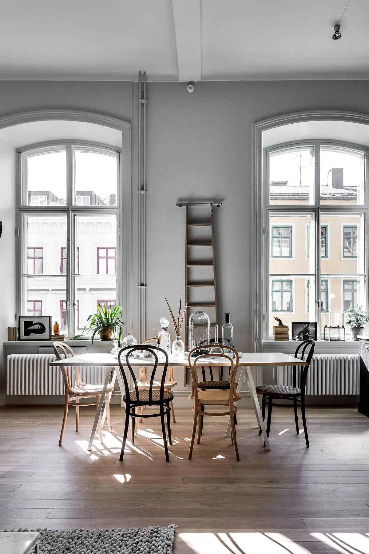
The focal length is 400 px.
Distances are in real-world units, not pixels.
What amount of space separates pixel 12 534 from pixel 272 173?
4954mm

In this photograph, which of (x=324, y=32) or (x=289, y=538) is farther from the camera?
(x=324, y=32)

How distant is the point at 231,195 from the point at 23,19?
2.78m

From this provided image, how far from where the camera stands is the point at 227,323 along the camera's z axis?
3975 millimetres

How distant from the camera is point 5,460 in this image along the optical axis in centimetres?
324

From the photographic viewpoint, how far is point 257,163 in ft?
16.0

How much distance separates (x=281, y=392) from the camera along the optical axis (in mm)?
3719

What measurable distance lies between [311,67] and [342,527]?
466cm

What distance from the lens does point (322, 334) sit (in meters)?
5.29

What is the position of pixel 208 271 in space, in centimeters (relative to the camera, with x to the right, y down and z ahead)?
(29, -7, 488)

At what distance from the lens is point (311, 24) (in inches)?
158

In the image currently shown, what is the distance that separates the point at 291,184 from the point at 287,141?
577 millimetres

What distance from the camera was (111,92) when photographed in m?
4.97

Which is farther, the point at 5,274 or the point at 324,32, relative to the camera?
the point at 5,274

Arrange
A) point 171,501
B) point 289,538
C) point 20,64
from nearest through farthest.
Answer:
point 289,538
point 171,501
point 20,64

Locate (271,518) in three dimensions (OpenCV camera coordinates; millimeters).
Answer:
(513, 1413, 2371)

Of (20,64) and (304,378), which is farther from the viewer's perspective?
(20,64)

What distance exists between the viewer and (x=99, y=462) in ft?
10.6

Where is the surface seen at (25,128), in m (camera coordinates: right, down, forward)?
(-2.01, -1.88, 5.12)

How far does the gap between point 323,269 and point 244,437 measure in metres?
2.59

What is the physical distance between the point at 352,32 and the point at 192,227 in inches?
103

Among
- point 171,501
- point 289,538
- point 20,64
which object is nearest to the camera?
point 289,538

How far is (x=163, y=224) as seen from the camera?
4898mm
